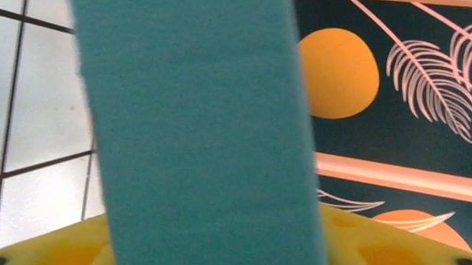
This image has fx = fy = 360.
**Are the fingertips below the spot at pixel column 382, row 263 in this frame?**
No.

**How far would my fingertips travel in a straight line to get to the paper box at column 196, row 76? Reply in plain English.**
55 mm away.

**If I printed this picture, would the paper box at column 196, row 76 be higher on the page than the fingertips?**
Yes.

